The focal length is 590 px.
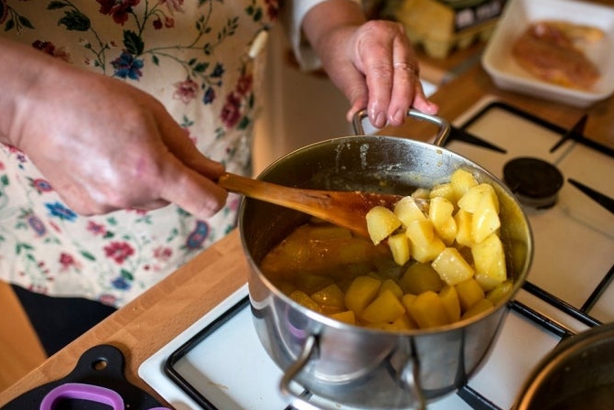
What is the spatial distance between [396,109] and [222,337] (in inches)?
12.5

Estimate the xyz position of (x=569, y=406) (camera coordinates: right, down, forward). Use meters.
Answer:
(0.23, 0.18, 0.52)

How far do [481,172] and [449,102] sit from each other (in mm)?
470

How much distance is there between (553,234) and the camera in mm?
765

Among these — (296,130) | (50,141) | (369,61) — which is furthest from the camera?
(296,130)

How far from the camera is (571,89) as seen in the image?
103 cm

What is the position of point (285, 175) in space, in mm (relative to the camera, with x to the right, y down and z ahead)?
(-21, -30, 592)

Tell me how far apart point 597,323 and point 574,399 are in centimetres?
12

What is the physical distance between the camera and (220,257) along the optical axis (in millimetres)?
703

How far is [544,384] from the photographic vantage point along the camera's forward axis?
0.47 m

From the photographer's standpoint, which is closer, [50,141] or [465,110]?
[50,141]

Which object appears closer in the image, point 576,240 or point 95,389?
point 95,389

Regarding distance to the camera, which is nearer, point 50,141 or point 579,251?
point 50,141

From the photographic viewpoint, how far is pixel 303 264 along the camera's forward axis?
62cm

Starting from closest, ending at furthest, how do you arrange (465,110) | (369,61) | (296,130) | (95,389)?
(95,389) < (369,61) < (465,110) < (296,130)

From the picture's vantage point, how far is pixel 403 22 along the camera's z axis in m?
1.26

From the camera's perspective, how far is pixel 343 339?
1.38 ft

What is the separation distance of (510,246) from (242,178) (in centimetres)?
27

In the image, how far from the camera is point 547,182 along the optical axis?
807mm

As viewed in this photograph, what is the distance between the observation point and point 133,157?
1.39ft

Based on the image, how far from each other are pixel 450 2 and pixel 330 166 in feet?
2.48

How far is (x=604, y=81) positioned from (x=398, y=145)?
2.15ft

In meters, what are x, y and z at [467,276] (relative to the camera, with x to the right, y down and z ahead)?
(0.15, 0.07, 0.55)
